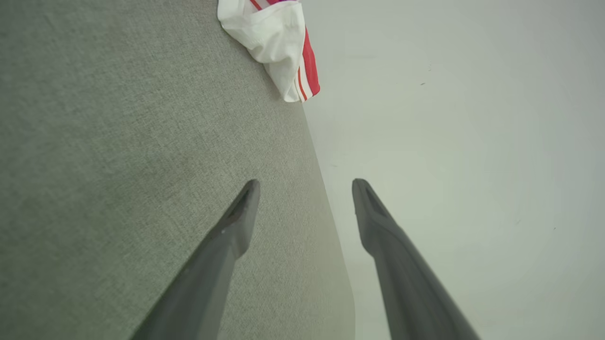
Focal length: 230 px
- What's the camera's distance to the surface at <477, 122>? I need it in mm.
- Estimated at 551 mm.
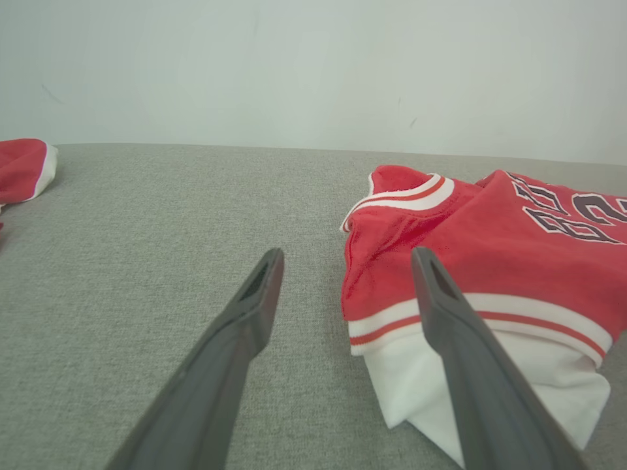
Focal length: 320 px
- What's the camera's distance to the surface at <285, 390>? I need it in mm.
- Estimated at 156 mm.
